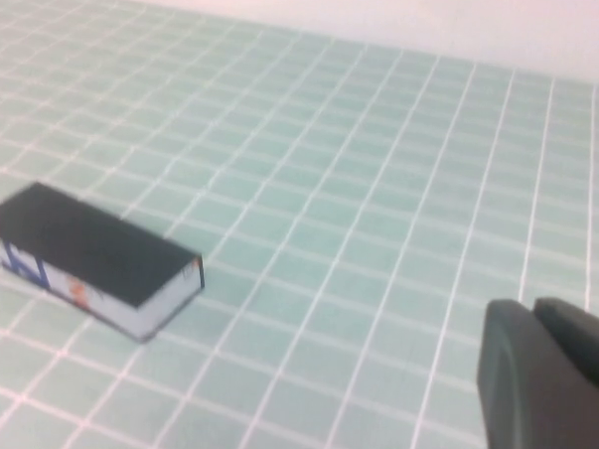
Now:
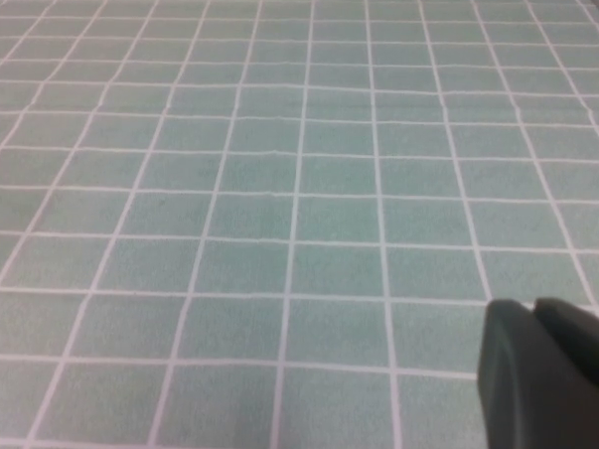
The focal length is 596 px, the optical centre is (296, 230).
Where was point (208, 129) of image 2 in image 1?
[380, 253]
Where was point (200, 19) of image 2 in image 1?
[391, 142]
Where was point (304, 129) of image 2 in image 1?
[458, 272]
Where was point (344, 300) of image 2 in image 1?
[461, 439]
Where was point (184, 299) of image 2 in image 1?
[341, 400]
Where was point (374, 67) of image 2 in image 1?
[532, 223]
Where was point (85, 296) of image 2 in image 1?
[273, 377]
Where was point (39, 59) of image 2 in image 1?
[263, 157]
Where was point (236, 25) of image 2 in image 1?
[421, 155]
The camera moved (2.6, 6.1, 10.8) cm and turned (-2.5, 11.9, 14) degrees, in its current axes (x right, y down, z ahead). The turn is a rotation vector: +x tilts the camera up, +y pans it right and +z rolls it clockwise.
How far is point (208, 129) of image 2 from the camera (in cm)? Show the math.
Match in image 1: (380, 253)
Lens distortion: small
With the camera's turn undone = (380, 253) rotated by (2.5, -11.9, -14) degrees = (257, 221)
Shift in y = 221 − 129 = 92 px
Pixels from centre = 221 − 230 = -9 px
Depth = (focal length × move down − pixels from centre × move ahead) / shift = (596 × 6.1 − (-9) × 10.8) / 92 = (3635.6 − (-97.2)) / 92 = 3732.8 / 92 = 40.6 cm
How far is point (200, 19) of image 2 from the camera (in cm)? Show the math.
Match in image 1: (391, 142)
Lens distortion: small
With the camera's turn undone = (391, 142) rotated by (2.5, -11.9, -14) degrees = (241, 111)
Shift in y = 111 − 19 = 92 px
Pixels from centre = 111 − 230 = -119 px
Depth = (focal length × move down − pixels from centre × move ahead) / shift = (596 × 6.1 − (-119) × 10.8) / 92 = (3635.6 − (-1285.2)) / 92 = 4920.8 / 92 = 53.5 cm
